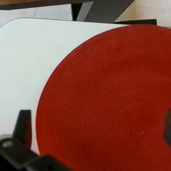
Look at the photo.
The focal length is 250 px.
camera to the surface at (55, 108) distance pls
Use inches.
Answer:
17.3 inches
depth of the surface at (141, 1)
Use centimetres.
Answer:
136.7 centimetres
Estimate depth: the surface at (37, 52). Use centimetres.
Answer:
44.0 centimetres
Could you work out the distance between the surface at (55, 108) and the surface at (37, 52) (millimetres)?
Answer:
105 millimetres
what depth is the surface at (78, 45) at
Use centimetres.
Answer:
44.8 centimetres
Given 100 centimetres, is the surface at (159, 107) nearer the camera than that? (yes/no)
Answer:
yes
